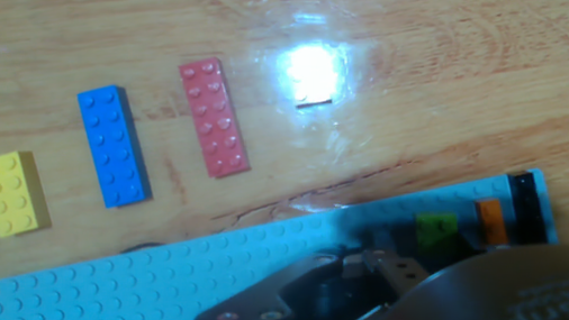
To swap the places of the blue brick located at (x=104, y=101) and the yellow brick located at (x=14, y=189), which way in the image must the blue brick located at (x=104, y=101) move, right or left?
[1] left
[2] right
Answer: 1
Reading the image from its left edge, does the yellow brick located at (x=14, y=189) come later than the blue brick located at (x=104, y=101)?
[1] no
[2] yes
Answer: 1
